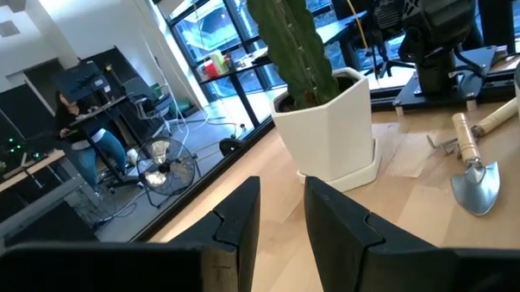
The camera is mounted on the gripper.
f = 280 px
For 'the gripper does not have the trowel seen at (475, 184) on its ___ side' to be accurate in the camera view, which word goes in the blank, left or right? left
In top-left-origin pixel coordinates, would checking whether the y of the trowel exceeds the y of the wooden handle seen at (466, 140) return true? yes
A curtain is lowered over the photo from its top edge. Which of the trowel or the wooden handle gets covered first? the wooden handle
